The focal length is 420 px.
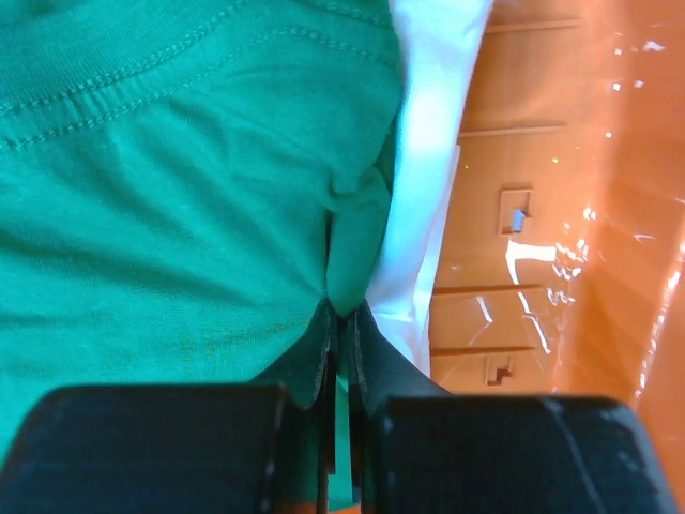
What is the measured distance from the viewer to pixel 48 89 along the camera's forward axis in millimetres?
127

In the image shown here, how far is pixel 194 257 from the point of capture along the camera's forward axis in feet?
0.486

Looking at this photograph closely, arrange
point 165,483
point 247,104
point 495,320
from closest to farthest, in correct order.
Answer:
point 165,483, point 247,104, point 495,320

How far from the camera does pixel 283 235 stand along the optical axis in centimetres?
13.9

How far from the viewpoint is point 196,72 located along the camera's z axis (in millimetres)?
125

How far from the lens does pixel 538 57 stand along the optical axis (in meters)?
0.133

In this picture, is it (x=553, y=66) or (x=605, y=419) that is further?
(x=553, y=66)

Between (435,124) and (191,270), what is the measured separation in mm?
97

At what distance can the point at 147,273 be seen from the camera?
0.150 m

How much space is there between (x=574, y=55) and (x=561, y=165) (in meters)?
0.036

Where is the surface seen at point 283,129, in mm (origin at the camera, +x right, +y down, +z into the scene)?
(-20, -39, 126)

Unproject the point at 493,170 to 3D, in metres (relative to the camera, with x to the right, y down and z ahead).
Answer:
(0.052, -0.031, 0.149)

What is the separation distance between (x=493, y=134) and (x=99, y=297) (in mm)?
151

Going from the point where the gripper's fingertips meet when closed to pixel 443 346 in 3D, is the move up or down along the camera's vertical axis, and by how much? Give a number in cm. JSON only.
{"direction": "down", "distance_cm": 1.9}

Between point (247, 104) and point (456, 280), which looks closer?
point (247, 104)

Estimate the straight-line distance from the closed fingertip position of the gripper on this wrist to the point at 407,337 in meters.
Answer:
0.025

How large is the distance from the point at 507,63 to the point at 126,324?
0.163 metres

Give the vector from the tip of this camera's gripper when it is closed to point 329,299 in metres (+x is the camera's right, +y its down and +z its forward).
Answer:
(-0.005, -0.005, -0.013)

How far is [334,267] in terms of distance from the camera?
13.4 cm

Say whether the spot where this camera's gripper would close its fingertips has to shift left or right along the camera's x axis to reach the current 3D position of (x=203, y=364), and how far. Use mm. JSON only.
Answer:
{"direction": "left", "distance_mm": 56}

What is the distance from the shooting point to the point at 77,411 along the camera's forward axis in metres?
0.032

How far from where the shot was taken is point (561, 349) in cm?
18.2

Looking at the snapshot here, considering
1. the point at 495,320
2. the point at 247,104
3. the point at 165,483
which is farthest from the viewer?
the point at 495,320

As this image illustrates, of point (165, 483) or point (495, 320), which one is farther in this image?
point (495, 320)

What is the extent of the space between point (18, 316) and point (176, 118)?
3.73 inches

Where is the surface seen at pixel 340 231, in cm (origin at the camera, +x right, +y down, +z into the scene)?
(-0.2, -0.8, 13.3)

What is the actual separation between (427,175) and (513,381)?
116 millimetres
